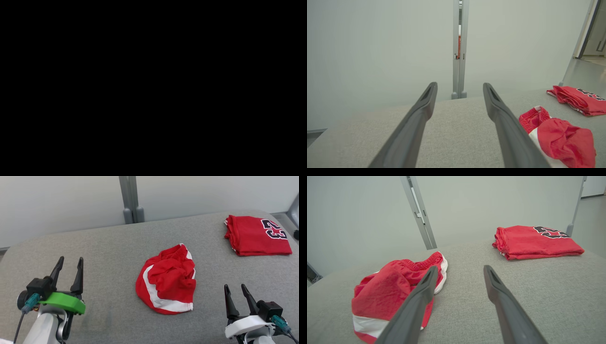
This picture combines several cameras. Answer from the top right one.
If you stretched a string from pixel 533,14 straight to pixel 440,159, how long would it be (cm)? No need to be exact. I'd say 91cm.
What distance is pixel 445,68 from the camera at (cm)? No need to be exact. Approximately 70cm.
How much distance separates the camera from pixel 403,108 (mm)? Approximately 416mm.
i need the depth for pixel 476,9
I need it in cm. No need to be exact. About 61cm.
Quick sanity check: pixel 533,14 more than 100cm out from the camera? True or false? false
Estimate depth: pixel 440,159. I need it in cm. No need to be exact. Looks like 24cm.
